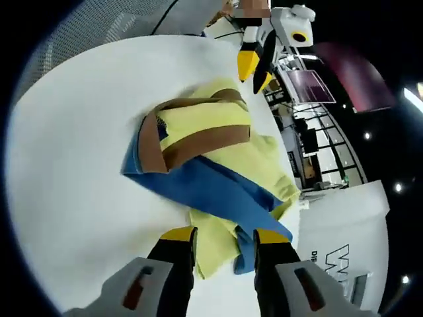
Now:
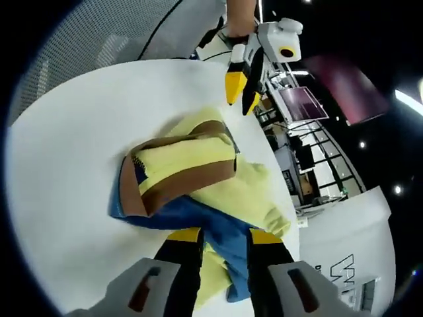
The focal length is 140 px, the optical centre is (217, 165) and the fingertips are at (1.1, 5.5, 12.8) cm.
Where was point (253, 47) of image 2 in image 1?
[265, 30]
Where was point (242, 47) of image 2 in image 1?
[255, 28]
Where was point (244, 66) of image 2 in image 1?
[257, 46]
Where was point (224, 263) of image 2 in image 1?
[234, 231]
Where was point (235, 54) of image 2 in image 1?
[248, 34]
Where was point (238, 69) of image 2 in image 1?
[251, 48]
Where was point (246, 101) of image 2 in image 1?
[257, 80]
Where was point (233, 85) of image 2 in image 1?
[245, 63]
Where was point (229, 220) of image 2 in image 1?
[241, 185]
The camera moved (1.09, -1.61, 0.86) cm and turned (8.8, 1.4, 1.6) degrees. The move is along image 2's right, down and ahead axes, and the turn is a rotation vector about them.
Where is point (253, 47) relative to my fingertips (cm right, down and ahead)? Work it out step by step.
Match in image 1: (265, 30)
Lens distortion: too large to triangulate
Depth ≈ 16.7 cm
Right of the camera ≈ 6.0 cm
Down from the camera ≈ -19.9 cm
From the fingertips = (right, down, depth) − fingertips = (6.0, -19.9, 16.7) − (1.1, 5.5, 12.8) = (4.9, -25.4, 3.9) cm
Is that point where the fingertips would close? no
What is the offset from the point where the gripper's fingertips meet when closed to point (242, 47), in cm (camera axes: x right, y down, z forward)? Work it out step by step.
Match in image 1: (255, 28)
Lens distortion: too large to triangulate
Depth ≈ 15.6 cm
Right of the camera ≈ 3.9 cm
Down from the camera ≈ -18.4 cm
From the fingertips = (right, down, depth) − fingertips = (3.9, -18.4, 15.6) − (1.1, 5.5, 12.8) = (2.8, -23.9, 2.8) cm
Is that point where the fingertips would close? no
